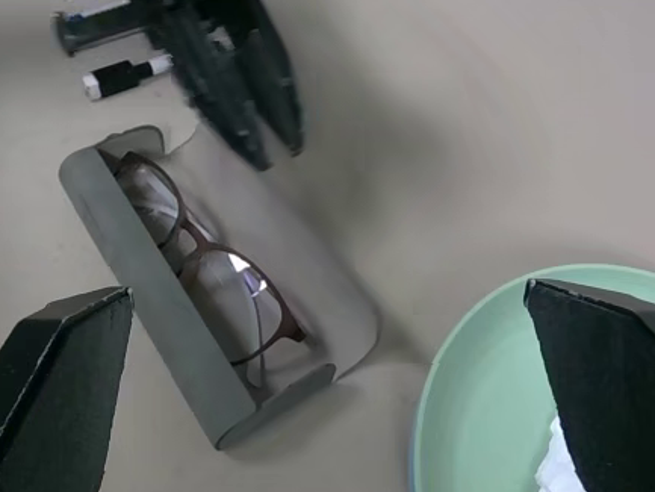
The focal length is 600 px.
**How far back from point (214, 49) is point (55, 140) along the optical axis? No need to be exact.**
7 cm

**Now find how far point (214, 49) is from point (336, 111). No need to be exact.**
11 cm

**what is distance of point (336, 111) to the camera
No need to be exact.**
32 cm

**how far away is point (469, 205) from point (583, 171)
No need to be exact.**
7 cm

**How far is point (578, 189) from where the picture was taken? No need to be exact.**
32 cm

